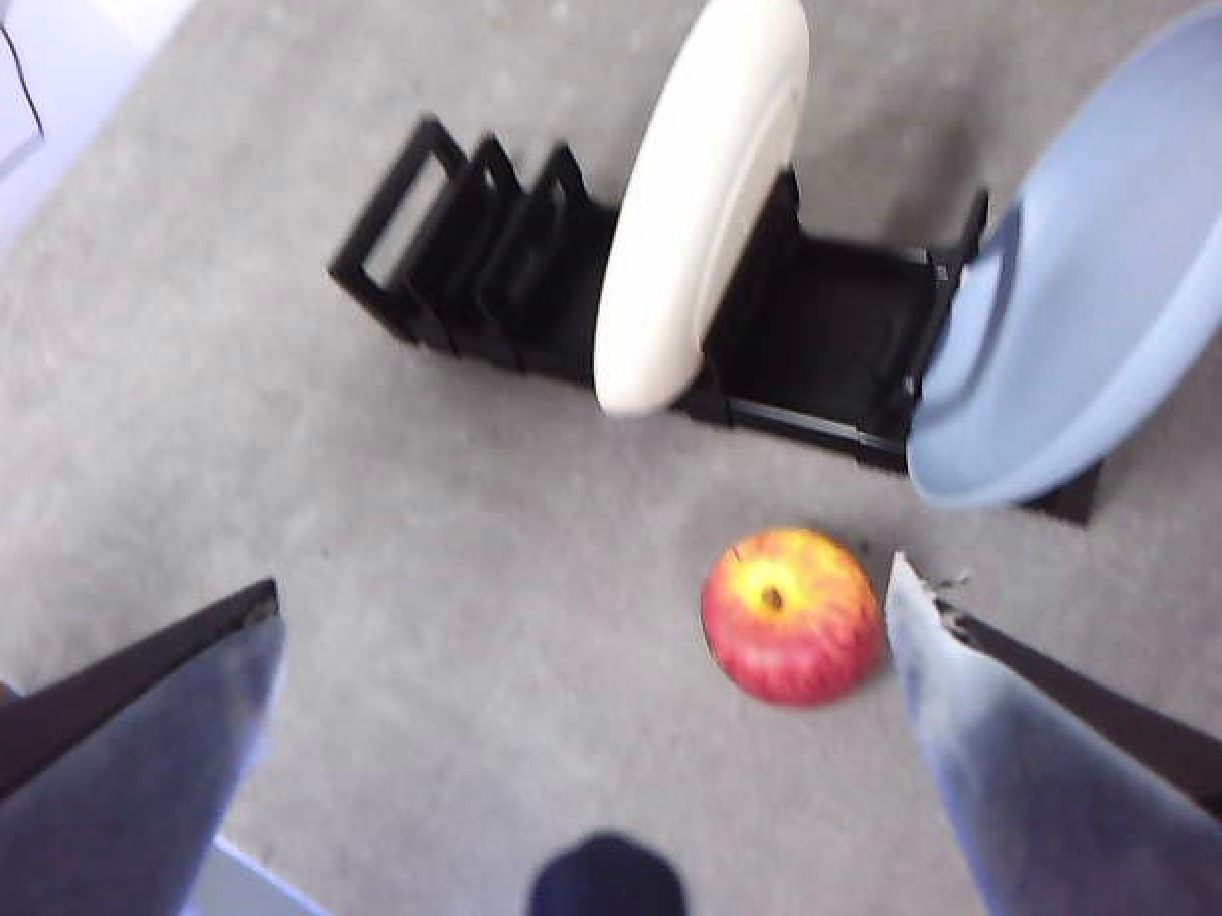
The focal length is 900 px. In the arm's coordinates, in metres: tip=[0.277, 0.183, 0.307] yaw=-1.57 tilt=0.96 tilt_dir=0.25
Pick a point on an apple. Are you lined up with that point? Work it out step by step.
Apple: pixel (790, 613)
Where the gripper would land if lowered vertically: (823, 853)
Error right in the picture ~ 0.004 m
Error up in the picture ~ 0.079 m
Picture right, in the arm's axes = (cos(yaw), sin(yaw)) = (cos(-1.57), sin(-1.57)) = (0.001, -1.000)
Picture up, in the arm's axes = (-sin(yaw), cos(yaw)) = (1.000, 0.001)
Move = error right * picture right + error up * picture up = 0.004 * (0.001, -1.000) + 0.079 * (1.000, 0.001) = (0.079, -0.004) m
New position = tip + move = (0.277, 0.183) + (0.079, -0.004) = (0.356, 0.179) m
Distance to move = sqrt(0.079**2 + (-0.004)**2) = 0.079 m
Lined up (within 0.02 m)? 0.079 >= 0.02, so no
